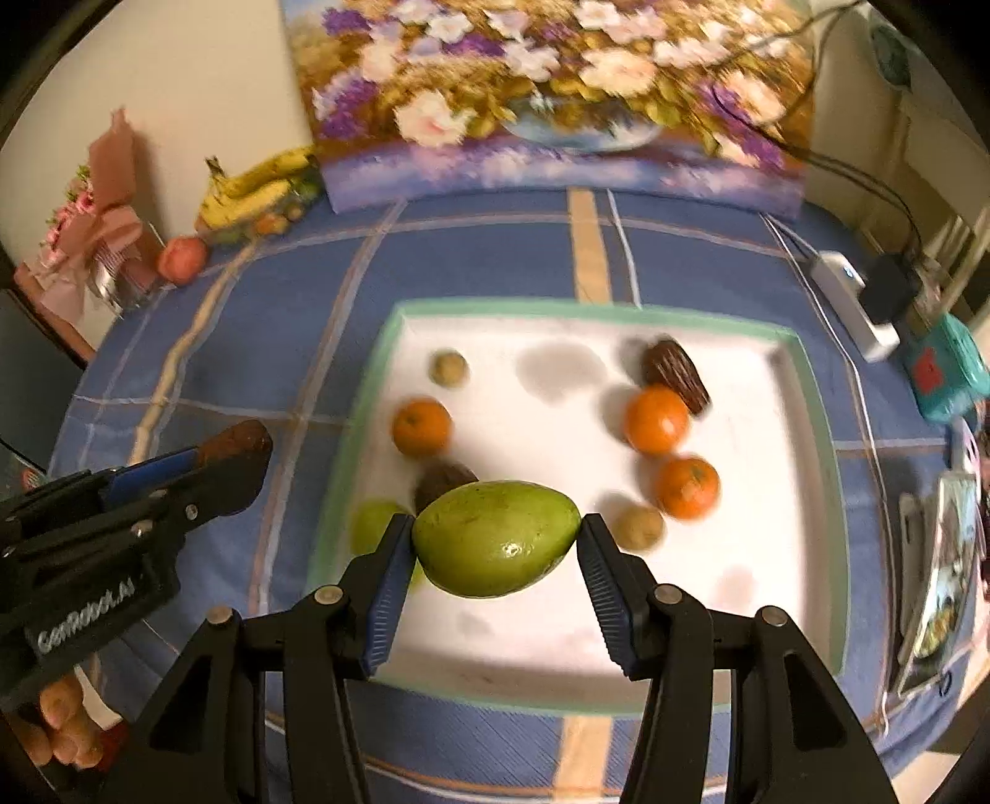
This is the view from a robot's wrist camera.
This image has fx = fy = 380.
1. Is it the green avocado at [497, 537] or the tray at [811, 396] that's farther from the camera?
The tray.
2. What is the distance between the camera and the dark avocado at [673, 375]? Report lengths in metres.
0.202m.
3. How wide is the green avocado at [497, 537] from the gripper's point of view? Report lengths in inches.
1.9in.
